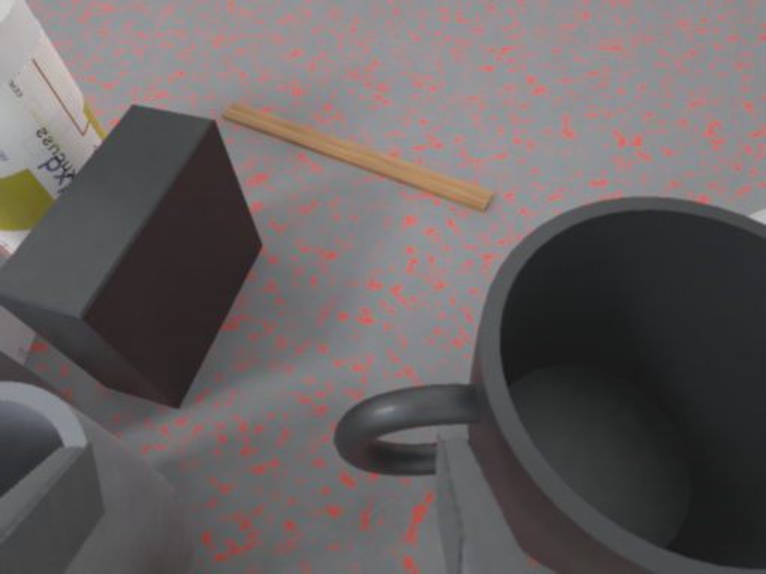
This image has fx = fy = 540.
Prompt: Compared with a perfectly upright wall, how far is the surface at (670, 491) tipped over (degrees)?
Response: 90

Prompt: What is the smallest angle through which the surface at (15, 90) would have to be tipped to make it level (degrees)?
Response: 90

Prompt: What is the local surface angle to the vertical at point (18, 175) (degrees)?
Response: 0

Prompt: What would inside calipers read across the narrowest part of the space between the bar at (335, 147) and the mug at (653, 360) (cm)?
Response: 7

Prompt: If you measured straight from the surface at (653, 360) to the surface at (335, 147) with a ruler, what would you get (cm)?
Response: 17

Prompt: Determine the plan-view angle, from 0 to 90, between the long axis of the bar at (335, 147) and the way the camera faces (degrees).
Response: 59

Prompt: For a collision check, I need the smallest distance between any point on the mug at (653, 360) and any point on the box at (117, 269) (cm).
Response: 7

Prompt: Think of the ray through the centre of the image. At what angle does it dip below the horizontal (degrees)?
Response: 58

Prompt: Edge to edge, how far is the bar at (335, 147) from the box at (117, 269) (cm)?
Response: 6

